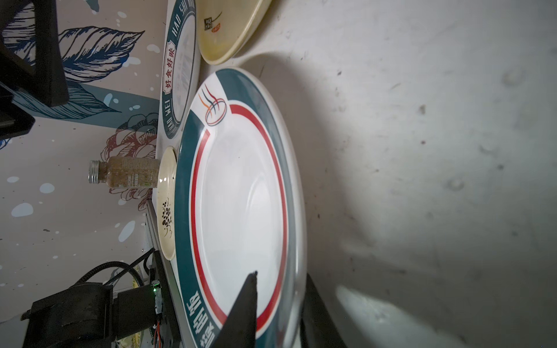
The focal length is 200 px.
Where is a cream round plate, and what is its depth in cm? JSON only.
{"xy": [167, 170], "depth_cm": 31.7}
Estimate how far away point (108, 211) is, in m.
0.53
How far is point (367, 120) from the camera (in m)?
0.08
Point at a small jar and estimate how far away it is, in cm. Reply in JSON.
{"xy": [124, 172], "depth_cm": 38.7}
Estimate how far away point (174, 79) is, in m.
0.32
